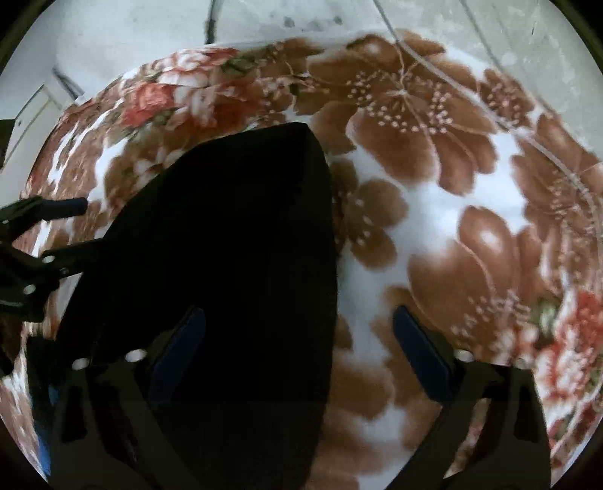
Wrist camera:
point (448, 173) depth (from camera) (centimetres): 15.1
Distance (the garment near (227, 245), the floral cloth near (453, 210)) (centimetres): 15.8
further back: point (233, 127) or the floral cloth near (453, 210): point (233, 127)
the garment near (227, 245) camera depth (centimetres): 12.9
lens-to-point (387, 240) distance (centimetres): 14.9
